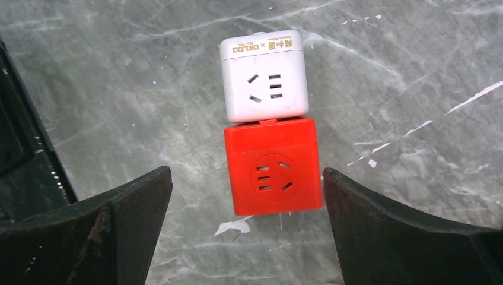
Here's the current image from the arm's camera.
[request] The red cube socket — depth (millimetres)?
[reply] The depth is 163 millimeters.
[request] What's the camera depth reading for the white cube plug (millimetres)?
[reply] Roughly 170 millimeters from the viewpoint.
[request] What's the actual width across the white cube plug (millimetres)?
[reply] That'd be about 55 millimeters.
